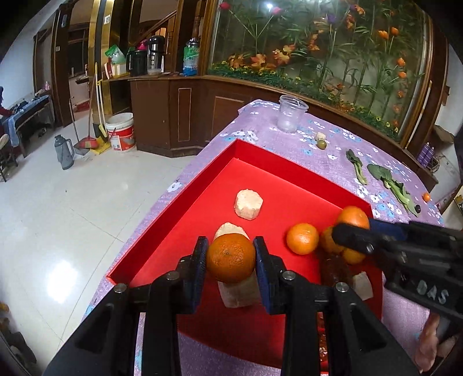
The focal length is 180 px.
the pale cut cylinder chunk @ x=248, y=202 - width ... 1 inch.
